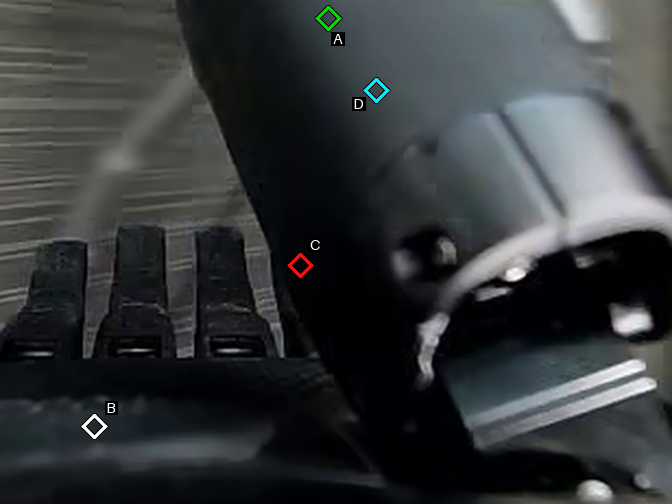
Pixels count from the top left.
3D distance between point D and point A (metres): 0.008
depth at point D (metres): 0.054
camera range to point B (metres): 0.060
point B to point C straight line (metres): 0.024
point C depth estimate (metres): 0.062
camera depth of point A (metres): 0.057
